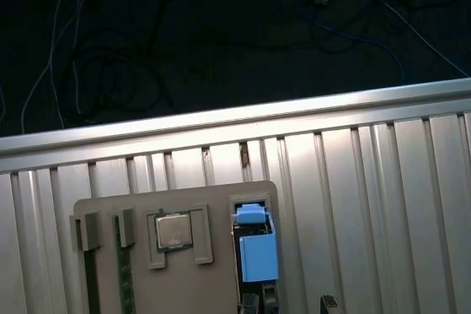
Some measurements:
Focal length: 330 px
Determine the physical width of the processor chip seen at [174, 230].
3.3 cm.
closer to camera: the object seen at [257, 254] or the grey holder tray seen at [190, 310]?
The object seen at [257, 254].
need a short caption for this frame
Grey parts tray on ribbed metal surface
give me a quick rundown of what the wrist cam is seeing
A grey holder tray sits on a ribbed metallic surface, holding a square silver chip, a green stick-like part and a blue and black part. Behind the edge of the surface it's dark, with some loose cables visible.
